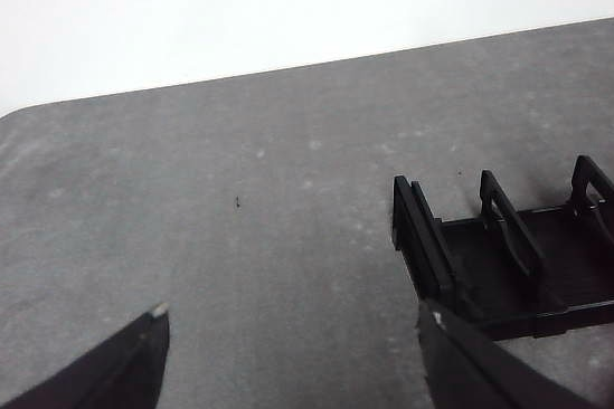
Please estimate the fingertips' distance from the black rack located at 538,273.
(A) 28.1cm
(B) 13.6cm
(A)
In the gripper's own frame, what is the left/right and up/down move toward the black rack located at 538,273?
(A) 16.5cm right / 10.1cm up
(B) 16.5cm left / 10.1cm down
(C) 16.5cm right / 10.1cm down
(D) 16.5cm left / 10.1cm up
(C)
